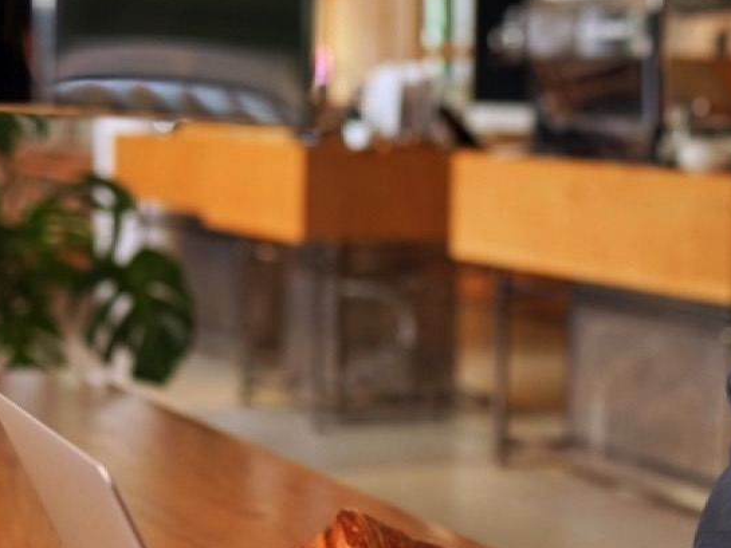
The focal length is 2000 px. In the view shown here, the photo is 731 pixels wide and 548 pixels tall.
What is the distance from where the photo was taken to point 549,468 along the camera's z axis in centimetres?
596

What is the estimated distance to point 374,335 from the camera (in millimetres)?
6961

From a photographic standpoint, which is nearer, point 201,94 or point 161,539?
point 201,94

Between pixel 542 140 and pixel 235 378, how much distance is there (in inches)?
89.8

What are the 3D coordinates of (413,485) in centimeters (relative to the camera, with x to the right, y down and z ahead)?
(14, 60, 567)

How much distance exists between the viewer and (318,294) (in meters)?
6.95

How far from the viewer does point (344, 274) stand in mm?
6937

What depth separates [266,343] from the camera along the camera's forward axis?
310 inches

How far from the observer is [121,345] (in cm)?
426

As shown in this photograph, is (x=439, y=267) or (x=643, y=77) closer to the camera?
(x=643, y=77)

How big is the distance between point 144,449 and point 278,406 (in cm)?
540

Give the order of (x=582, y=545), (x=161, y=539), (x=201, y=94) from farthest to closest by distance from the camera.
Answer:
1. (x=582, y=545)
2. (x=161, y=539)
3. (x=201, y=94)

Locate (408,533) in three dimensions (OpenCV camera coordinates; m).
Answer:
(0.03, 0.18, 1.39)

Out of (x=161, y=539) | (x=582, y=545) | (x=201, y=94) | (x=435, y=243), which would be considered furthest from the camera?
(x=435, y=243)

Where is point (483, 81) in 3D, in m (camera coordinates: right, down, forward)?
(0.62, -1.01, 10.50)

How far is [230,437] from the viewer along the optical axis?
190 centimetres

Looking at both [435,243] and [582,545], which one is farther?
[435,243]

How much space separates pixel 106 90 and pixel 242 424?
6.28 m

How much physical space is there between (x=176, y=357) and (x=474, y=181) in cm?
233

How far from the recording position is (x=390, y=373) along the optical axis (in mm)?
6993

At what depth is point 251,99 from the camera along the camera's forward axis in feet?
1.78

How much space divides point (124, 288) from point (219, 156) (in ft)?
12.4

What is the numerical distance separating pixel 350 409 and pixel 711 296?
84.4 inches
